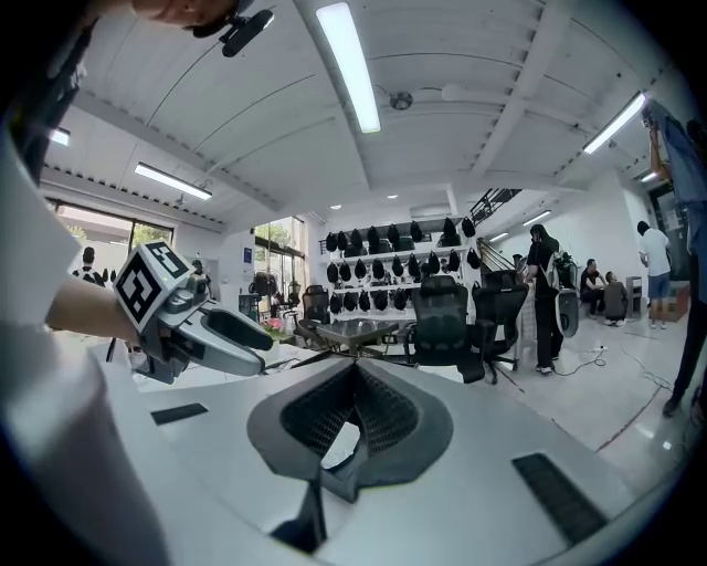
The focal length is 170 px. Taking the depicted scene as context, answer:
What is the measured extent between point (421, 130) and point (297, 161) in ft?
5.869

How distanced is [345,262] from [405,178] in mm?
1885

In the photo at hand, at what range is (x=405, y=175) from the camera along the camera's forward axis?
2629mm

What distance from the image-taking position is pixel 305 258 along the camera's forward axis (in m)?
6.019

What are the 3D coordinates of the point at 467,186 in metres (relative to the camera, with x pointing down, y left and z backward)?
(-1.573, -1.947, -2.367)

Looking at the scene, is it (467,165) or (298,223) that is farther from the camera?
(298,223)

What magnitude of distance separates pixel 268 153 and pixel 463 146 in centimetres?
278.9

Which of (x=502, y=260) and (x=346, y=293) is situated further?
(x=502, y=260)

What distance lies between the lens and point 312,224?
586.4cm

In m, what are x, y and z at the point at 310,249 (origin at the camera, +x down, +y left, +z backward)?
(-0.990, 1.581, -5.795)

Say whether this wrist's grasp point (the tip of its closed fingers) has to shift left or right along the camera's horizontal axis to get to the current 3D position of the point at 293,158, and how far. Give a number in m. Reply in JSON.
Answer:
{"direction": "left", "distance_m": 0.897}

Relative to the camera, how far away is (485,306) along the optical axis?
1.261 meters

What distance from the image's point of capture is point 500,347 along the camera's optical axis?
48.26 inches

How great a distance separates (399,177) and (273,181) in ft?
7.268

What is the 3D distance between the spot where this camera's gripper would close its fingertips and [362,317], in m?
2.124

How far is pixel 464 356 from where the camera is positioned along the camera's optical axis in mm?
1140

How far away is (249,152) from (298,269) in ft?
14.426

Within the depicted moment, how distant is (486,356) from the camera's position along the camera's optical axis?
1422 millimetres

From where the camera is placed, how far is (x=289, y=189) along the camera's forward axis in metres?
2.839

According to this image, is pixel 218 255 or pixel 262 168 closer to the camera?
pixel 262 168

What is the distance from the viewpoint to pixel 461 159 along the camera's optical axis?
210.9 cm

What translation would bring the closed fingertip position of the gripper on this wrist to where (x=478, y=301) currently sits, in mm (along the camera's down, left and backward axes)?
(163, -1107, -1179)

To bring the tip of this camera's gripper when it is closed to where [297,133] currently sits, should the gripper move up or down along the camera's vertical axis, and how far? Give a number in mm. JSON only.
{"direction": "up", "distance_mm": 1821}

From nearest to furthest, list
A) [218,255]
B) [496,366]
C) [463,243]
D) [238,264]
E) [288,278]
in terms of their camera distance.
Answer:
[496,366], [463,243], [218,255], [238,264], [288,278]

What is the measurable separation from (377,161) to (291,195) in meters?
1.794

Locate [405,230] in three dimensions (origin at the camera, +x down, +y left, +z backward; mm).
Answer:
(-643, -698, -2211)

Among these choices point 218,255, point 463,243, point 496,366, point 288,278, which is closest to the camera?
point 496,366
